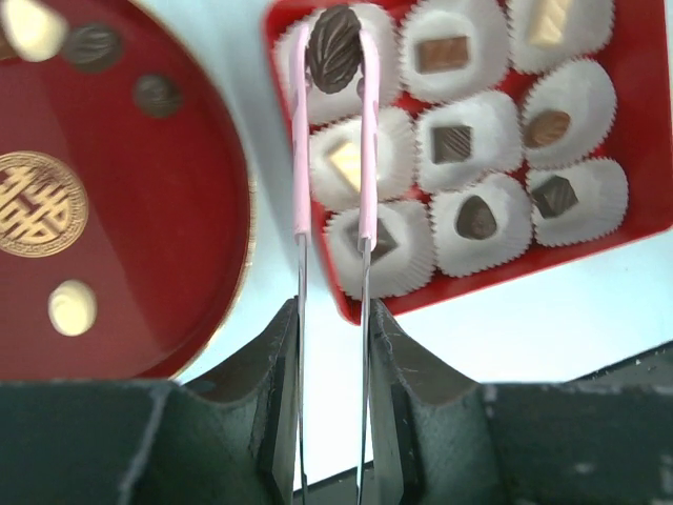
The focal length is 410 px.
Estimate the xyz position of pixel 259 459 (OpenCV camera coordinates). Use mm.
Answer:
(-13, 33, 66)

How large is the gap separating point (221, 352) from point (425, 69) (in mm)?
258

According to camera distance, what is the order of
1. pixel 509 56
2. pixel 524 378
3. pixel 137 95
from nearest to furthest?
pixel 137 95, pixel 509 56, pixel 524 378

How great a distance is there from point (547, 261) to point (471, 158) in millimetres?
93

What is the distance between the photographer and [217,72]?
0.919 feet

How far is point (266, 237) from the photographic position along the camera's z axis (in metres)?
0.307

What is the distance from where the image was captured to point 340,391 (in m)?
0.341

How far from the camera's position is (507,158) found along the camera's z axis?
0.303m

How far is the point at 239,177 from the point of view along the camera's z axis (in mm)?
285

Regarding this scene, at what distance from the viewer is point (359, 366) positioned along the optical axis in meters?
0.339

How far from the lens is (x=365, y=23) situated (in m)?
0.273

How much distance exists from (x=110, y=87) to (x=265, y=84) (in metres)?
0.101

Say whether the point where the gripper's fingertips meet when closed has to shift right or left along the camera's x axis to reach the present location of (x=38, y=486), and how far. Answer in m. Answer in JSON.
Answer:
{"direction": "left", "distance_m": 0.020}

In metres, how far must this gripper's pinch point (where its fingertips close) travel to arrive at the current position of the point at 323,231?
0.144

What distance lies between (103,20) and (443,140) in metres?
0.236

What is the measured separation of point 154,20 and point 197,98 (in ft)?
0.162

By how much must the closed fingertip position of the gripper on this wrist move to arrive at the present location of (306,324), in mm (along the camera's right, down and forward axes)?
(-25, 37, 176)

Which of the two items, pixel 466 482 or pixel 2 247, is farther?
pixel 2 247

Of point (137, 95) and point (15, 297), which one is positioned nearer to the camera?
point (137, 95)

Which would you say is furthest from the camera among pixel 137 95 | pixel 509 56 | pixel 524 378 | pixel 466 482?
pixel 524 378

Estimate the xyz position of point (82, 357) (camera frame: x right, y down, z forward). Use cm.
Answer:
(-19.1, 7.5, 30.2)

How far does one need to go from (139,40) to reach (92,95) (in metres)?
0.048

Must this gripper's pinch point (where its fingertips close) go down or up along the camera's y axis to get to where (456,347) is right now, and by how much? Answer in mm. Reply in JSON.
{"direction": "down", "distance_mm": 61}

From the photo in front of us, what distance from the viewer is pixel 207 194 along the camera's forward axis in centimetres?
29.0

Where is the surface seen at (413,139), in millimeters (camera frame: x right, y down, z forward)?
(51, -81, 286)

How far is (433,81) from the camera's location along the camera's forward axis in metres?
0.287
